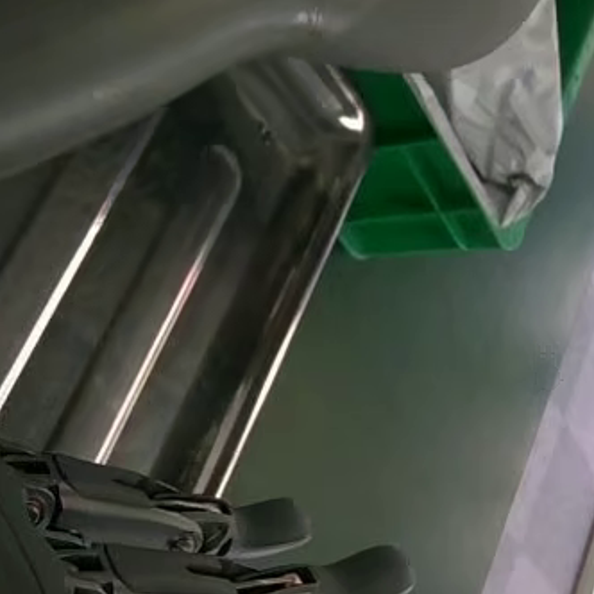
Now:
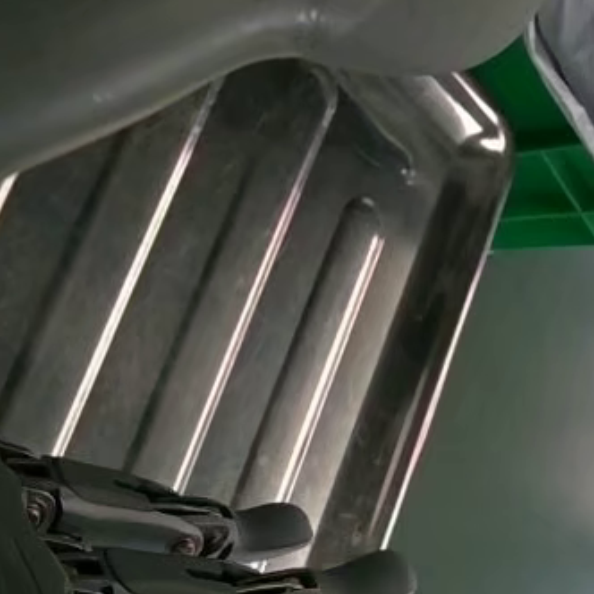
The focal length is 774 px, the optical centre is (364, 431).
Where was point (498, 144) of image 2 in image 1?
[356, 124]
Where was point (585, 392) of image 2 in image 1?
[455, 414]
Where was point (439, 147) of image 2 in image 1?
[300, 121]
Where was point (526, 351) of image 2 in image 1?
[396, 363]
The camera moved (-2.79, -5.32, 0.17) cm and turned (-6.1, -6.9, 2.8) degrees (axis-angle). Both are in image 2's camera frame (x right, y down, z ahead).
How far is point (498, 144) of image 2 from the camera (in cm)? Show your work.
In image 1: (356, 124)
Lens distortion: small
Without the rotation = (356, 124) rotated by (6.1, 6.9, -2.8) degrees = (434, 21)
Disparity in y = 21 - 144 = -123 px
Pixels from centre = 21 - 431 = -410 px
Depth = (focal length * move down - pixels from centre * move ahead) / disparity = (774 * (-5.32) - (-410) * 0.17) / (-123) = (-4117.68 - (-69.7)) / (-123) = -4047.98 / (-123) = 32.9 cm
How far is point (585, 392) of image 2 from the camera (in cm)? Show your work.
In image 1: (455, 414)
Lens distortion: small
Without the rotation = (455, 414) rotated by (6.1, 6.9, -2.8) degrees = (550, 323)
Disparity in y = 323 - 392 = -69 px
Pixels from centre = 323 - 431 = -108 px
Depth = (focal length * move down - pixels from centre * move ahead) / disparity = (774 * (-5.32) - (-108) * 0.17) / (-69) = (-4117.68 - (-18.36)) / (-69) = -4099.32 / (-69) = 59.4 cm
